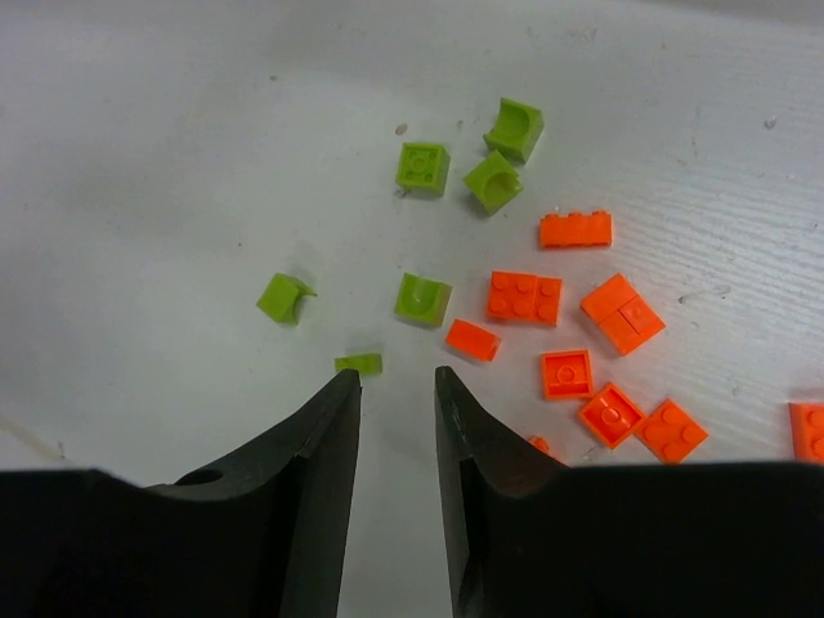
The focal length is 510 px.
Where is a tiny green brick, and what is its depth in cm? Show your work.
Location: (285, 290)
Edges: (271, 319), (299, 280)
Size in the image = √((299 − 271)² + (319 − 280)²) = 48 px
True size ≈ 1.9 cm
Distance from the camera = focal length × true size ÷ size in the image = 510 × 1.9 ÷ 48 = 20.2 cm
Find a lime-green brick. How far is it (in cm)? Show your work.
Location: (425, 161)
Edges: (400, 162), (447, 171)
Size in the image = √((447 − 400)² + (171 − 162)²) = 48 px
True size ≈ 1.8 cm
Distance from the camera = focal length × true size ÷ size in the image = 510 × 1.8 ÷ 48 = 19.1 cm
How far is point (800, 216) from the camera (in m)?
0.160
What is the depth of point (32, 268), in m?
0.270
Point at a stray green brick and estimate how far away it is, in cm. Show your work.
Location: (513, 135)
Edges: (503, 153), (526, 105)
Size in the image = √((526 − 503)² + (153 − 105)²) = 53 px
True size ≈ 1.8 cm
Distance from the camera = focal length × true size ÷ size in the image = 510 × 1.8 ÷ 53 = 17.3 cm
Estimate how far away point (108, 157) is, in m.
0.258
